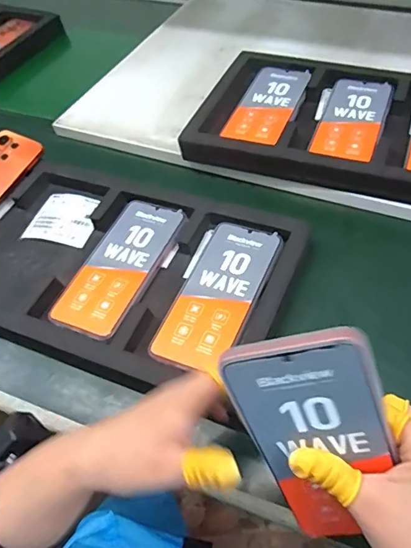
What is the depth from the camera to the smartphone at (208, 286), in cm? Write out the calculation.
Edges: (256, 230), (180, 366)
Actual size parallel to the image plane ≈ 15.9 cm
Size in the image = √((256 - 180)² + (366 - 230)²) = 156 px
Focal length ≈ 460 px
Depth = focal length · actual size / size in the image = 460 · 15.9 / 156 = 46.9 cm
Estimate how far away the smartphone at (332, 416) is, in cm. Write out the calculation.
Edges: (291, 335), (335, 536)
Actual size parallel to the image plane ≈ 12.1 cm
Size in the image = √((335 - 291)² + (536 - 335)²) = 206 px
Depth = focal length · actual size / size in the image = 460 · 12.1 / 206 = 27.0 cm
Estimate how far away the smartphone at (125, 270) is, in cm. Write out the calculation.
Edges: (161, 206), (76, 330)
Actual size parallel to the image plane ≈ 16.4 cm
Size in the image = √((161 - 76)² + (330 - 206)²) = 150 px
Depth = focal length · actual size / size in the image = 460 · 16.4 / 150 = 50.3 cm
